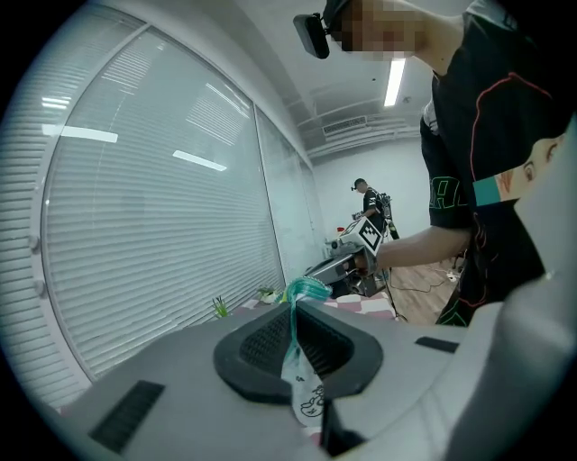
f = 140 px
In this image, the depth of the spot at pixel (344,110) is roughly 209.0 cm.
The range from the camera to the spot at pixel (176,189) is 40.3 cm.
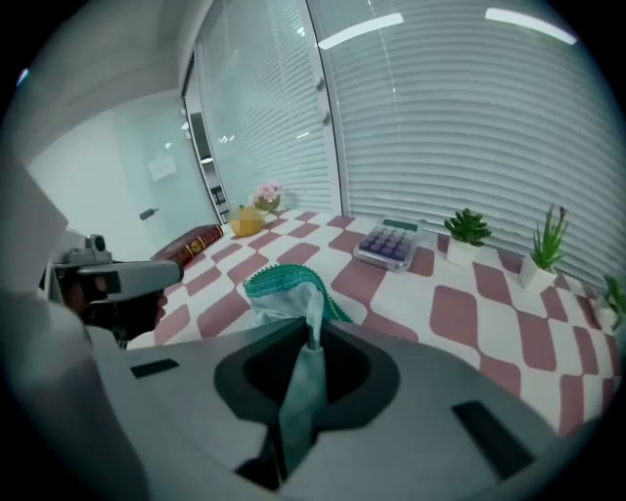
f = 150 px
In this image, the depth of the spot at pixel (249,318) is roughly 18.1 cm.
The range from the camera to the spot at pixel (421,274) is 19.3 cm.
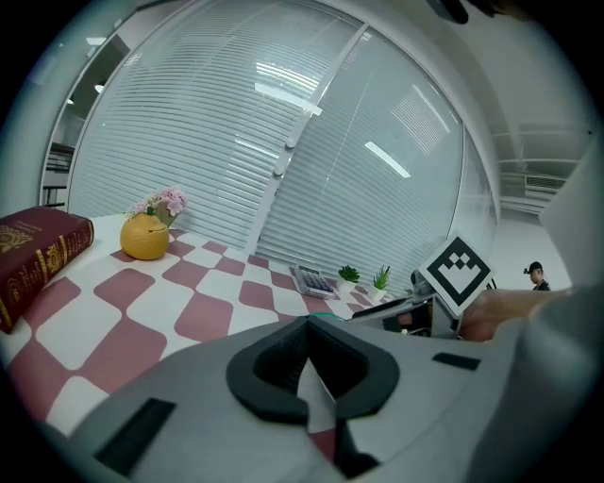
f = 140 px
In this image, the depth of the spot at pixel (300,251) is roughly 51.9 cm.
The range from the camera to the spot at pixel (364,183) is 51.4 cm.
